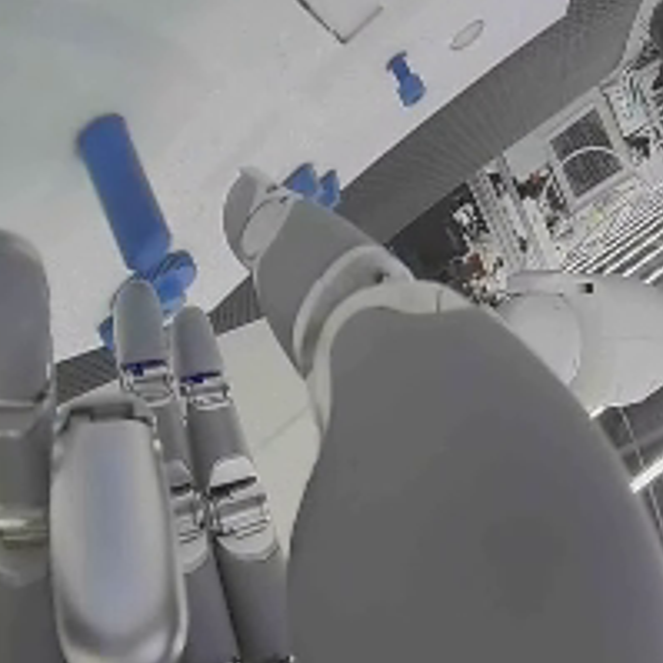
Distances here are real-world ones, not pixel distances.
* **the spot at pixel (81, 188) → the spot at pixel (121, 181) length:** 35 millimetres
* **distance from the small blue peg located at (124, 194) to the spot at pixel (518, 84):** 387 millimetres
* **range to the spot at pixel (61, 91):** 107 millimetres
